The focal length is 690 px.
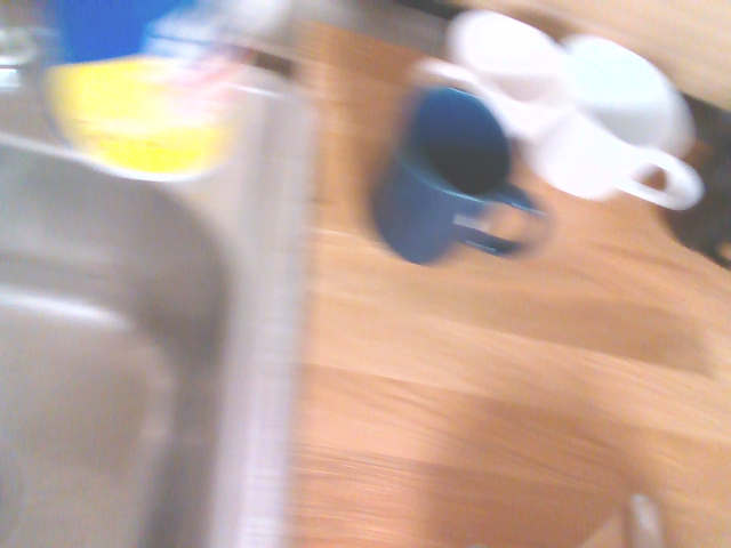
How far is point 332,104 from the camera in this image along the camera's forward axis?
0.514m

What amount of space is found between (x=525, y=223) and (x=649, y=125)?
0.472ft

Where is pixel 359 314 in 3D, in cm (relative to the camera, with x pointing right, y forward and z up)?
(-0.5, 45.1, -3.1)

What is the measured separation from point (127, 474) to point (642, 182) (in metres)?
0.477

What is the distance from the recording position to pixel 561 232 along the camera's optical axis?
0.538 metres

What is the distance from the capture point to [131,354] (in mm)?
571

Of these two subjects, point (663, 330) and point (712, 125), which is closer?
point (663, 330)

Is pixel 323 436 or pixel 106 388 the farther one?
pixel 106 388

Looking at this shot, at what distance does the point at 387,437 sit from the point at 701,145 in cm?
42.2

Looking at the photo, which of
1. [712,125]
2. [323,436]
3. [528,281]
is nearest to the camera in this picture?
[323,436]

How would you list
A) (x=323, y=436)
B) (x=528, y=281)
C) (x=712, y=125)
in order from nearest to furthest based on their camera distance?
(x=323, y=436), (x=528, y=281), (x=712, y=125)

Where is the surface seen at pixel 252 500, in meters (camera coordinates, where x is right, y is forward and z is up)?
(-0.063, 0.382, -0.128)

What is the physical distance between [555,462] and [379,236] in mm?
190

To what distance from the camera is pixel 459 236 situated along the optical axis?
1.505ft

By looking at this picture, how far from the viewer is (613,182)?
554mm

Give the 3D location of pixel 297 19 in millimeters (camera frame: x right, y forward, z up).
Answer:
(-54, 538, 191)

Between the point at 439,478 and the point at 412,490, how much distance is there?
0.063ft

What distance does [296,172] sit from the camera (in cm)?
47.9

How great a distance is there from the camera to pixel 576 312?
51.1 centimetres

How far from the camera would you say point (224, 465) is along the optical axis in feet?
1.280

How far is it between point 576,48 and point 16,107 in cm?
43.2

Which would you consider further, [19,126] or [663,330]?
[663,330]

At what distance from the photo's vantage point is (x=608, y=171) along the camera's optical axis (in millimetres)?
540
